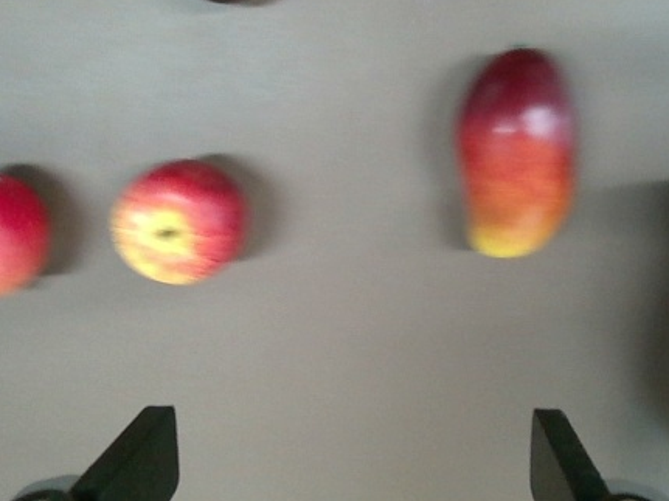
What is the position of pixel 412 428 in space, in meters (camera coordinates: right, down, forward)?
(0.057, 0.129, 0.439)

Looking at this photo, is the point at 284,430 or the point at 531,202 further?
the point at 284,430

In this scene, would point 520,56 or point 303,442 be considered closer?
point 520,56

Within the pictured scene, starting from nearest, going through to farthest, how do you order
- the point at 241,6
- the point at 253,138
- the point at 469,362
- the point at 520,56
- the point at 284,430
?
1. the point at 520,56
2. the point at 241,6
3. the point at 253,138
4. the point at 469,362
5. the point at 284,430

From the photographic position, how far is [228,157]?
1.301ft

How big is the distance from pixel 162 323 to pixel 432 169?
0.713 feet

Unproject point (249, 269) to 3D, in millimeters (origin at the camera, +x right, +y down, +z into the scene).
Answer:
(-57, 12, 418)

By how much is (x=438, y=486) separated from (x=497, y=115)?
28.3 cm

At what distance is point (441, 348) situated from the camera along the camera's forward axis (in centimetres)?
41.7

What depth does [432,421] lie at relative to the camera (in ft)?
1.428

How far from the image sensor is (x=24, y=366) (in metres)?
0.465

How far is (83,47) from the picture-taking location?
15.24 inches

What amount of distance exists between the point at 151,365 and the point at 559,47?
1.153ft

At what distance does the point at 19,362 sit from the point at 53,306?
5.5 centimetres

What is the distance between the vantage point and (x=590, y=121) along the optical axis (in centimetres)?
35.8

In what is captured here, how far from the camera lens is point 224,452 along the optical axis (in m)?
0.465

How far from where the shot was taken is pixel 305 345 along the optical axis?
0.430m

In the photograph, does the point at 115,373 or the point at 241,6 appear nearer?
the point at 241,6

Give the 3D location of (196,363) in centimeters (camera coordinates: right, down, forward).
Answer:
(-9.7, 8.0, 44.5)

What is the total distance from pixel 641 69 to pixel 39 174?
0.394 meters

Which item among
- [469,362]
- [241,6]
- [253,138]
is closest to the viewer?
[241,6]

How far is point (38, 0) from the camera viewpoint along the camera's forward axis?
38.2 centimetres

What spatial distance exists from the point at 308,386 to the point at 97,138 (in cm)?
22.1
